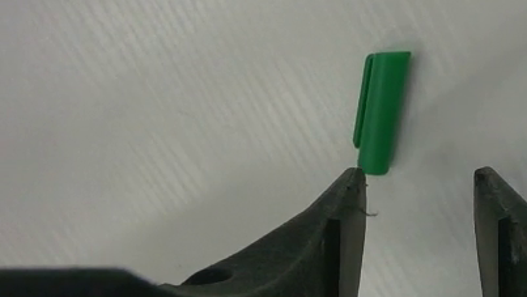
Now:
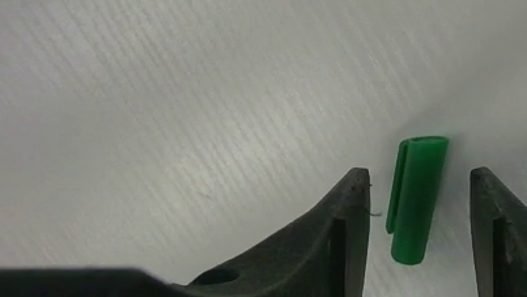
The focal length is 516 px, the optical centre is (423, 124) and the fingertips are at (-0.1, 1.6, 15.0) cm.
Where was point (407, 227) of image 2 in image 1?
[373, 141]
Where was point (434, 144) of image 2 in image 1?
[401, 56]
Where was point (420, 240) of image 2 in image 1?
[387, 149]
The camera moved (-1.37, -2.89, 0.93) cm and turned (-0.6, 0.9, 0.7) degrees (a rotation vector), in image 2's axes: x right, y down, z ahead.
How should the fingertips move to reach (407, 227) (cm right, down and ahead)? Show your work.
Same point in image 1: (373, 141)
Lens distortion: small
Corrected for the turn = (373, 141) rotated by (0.6, -0.9, -0.7) degrees = (365, 136)
Disparity in y = 136 − 227 = -91 px
Pixels from centre = 136 − 124 = 12 px
Depth = (focal length × move down − pixels from centre × move ahead) ÷ disparity = (516 × (-2.89) − 12 × 0.93) ÷ (-91) = (-1491.24 − 11.16) ÷ (-91) = -1502.4 ÷ (-91) = 16.5 cm
Right of the camera = (x − centre x) × depth ÷ focal length = (407 − 423) × 16.5 ÷ 516 = -0.5 cm
Down from the camera = (y − centre y) × depth ÷ focal length = (227 − 124) × 16.5 ÷ 516 = 3.3 cm
Offset = (right, down, depth) − fingertips = (-0.5, 3.3, 16.5) − (-0.1, 1.6, 15.0) = (-0.4, 1.7, 1.5) cm
Would closing now pinch that exact spot? no
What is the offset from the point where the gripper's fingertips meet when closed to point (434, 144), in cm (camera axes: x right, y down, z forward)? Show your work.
Same point in image 1: (401, 56)
Lens distortion: small
Corrected for the turn = (401, 56) rotated by (0.6, -0.9, -0.7) degrees = (392, 51)
Disparity in y = 51 − 144 = -93 px
Pixels from centre = 51 − 124 = -73 px
Depth = (focal length × move down − pixels from centre × move ahead) ÷ disparity = (516 × (-2.89) − (-73) × 0.93) ÷ (-93) = (-1491.24 − (-67.89)) ÷ (-93) = -1423.35 ÷ (-93) = 15.3 cm
Right of the camera = (x − centre x) × depth ÷ focal length = (434 − 423) × 15.3 ÷ 516 = 0.3 cm
Down from the camera = (y − centre y) × depth ÷ focal length = (144 − 124) × 15.3 ÷ 516 = 0.6 cm
Offset = (right, down, depth) − fingertips = (0.3, 0.6, 15.3) − (-0.1, 1.6, 15.0) = (0.4, -1.0, 0.3) cm
Would closing now pinch that exact spot? maybe
